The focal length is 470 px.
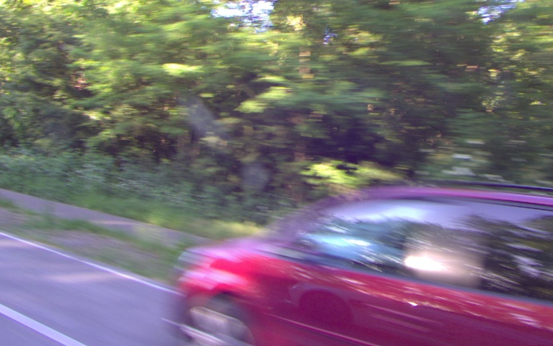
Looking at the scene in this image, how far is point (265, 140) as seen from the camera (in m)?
13.1

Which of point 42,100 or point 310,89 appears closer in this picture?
point 310,89

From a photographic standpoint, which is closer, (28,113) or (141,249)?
(141,249)

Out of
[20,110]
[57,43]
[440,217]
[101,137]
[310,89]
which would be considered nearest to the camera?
[440,217]

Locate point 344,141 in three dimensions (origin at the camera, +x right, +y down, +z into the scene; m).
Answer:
(2.07, -0.93, 14.14)

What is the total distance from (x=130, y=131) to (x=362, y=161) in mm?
8965

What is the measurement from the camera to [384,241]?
439 cm

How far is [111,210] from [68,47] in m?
7.99

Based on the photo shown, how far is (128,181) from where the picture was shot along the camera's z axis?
15067mm

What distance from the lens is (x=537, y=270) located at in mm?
2432

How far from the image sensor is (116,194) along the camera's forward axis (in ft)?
46.6

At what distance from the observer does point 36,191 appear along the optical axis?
50.2ft

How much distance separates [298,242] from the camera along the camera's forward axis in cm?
303

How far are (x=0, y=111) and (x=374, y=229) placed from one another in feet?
64.4

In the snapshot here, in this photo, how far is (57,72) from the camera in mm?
19093

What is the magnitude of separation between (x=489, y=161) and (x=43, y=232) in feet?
32.1

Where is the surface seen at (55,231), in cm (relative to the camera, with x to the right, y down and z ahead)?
(-433, 110, 958)

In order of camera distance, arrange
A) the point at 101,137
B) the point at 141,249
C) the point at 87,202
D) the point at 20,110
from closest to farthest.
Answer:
the point at 141,249 → the point at 87,202 → the point at 101,137 → the point at 20,110

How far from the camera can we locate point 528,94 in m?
10.0

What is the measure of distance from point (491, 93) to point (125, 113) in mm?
13093

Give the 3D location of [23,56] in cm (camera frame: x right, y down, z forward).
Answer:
(-993, -441, 1950)

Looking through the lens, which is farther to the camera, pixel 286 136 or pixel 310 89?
pixel 286 136

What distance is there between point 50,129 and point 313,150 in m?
10.2
